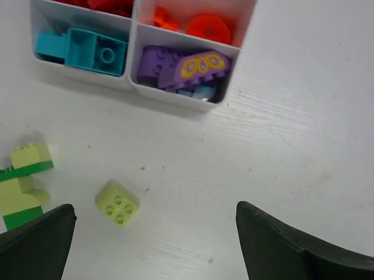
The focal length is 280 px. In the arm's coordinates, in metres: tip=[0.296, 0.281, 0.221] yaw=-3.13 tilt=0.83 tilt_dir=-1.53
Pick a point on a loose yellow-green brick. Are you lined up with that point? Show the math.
Loose yellow-green brick: pixel (118, 202)
Spot straight below the gripper: (166, 181)
Offset right in the picture ≈ -0.055 m
Offset up in the picture ≈ -0.022 m
Picture right, in the arm's axes = (cos(yaw), sin(yaw)) = (cos(-3.13), sin(-3.13)) = (-1.000, -0.012)
Picture up, in the arm's axes = (-sin(yaw), cos(yaw)) = (0.012, -1.000)
Move = offset right * picture right + offset up * picture up = -0.055 * (-1.000, -0.012) + (-0.022) * (0.012, -1.000) = (0.055, 0.023) m
New position = tip + move = (0.296, 0.281) + (0.055, 0.023) = (0.351, 0.304) m
Length of the move = sqrt(0.055^2 + 0.023^2) = 0.060 m
Lined up (within 0.02 m)? 0.060 >= 0.02, so no
